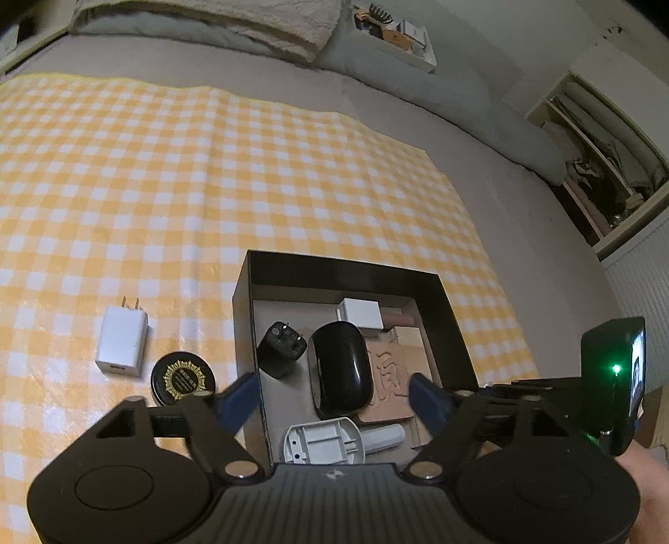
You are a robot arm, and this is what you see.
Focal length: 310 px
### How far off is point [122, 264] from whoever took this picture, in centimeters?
About 24.4 cm.

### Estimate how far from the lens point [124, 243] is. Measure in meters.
Close to 0.255 m.

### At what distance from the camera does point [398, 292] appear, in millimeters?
About 335 mm.

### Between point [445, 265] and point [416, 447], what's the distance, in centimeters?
Roughly 29.1 cm in a straight line.

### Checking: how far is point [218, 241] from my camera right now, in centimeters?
Looks like 30.6 cm.

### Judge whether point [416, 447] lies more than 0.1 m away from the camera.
Yes.

